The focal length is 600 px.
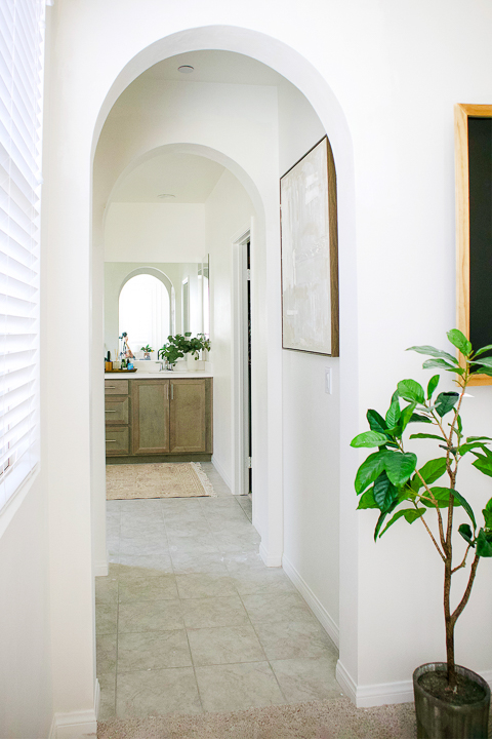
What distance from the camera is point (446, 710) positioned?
5.27 feet

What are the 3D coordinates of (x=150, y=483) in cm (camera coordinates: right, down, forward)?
(-83, 99, 515)

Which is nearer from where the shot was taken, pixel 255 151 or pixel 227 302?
pixel 255 151

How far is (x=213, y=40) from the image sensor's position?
201 cm

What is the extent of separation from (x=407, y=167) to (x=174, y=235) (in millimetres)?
4685

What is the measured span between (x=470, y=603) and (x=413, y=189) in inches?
55.8

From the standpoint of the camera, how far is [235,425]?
4.77m

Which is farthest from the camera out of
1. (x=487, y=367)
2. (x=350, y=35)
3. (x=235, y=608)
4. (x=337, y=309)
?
(x=235, y=608)

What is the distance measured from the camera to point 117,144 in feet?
10.2

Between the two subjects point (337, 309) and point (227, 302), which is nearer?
point (337, 309)

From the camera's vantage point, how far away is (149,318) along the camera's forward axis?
659cm

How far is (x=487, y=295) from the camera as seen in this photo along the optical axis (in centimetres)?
196

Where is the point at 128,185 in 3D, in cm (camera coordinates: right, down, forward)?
(-108, -170, 550)

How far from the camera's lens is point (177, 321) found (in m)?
6.60

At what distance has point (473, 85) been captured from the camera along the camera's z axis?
1997mm

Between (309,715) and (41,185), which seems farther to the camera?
(309,715)

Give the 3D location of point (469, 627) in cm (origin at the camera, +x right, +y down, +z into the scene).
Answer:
(77, 89, 206)

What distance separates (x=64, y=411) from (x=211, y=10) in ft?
4.44

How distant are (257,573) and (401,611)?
128cm

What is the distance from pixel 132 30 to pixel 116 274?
4.70 metres

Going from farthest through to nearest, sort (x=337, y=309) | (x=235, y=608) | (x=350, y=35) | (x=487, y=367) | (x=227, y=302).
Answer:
(x=227, y=302)
(x=235, y=608)
(x=337, y=309)
(x=350, y=35)
(x=487, y=367)

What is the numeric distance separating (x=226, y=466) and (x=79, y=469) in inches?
134

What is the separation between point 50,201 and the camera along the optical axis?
1818 millimetres
